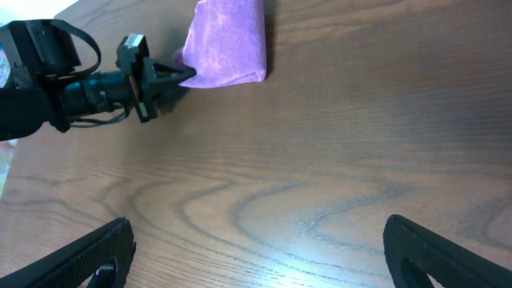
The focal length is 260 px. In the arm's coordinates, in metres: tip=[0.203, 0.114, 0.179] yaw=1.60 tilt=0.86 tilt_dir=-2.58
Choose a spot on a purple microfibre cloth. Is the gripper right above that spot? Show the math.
Purple microfibre cloth: at (222, 51)
Going straight down, the gripper lands at: (353, 227)
Offset right in the picture ≈ -0.144 m
Offset up in the picture ≈ 0.229 m
Picture right, in the arm's axes = (cos(yaw), sin(yaw)) = (cos(1.60), sin(1.60)) = (-0.029, 1.000)
Picture up, in the arm's axes = (-sin(yaw), cos(yaw)) = (-1.000, -0.029)
Move = offset right * picture right + offset up * picture up = -0.144 * (-0.029, 1.000) + 0.229 * (-1.000, -0.029) = (-0.225, -0.151) m
New position = tip + move = (0.203, 0.114) + (-0.225, -0.151) = (-0.022, -0.037) m
Length of the move = sqrt((-0.225)^2 + (-0.151)^2) = 0.271 m
Lined up (within 0.02 m)? 0.271 >= 0.02, so no
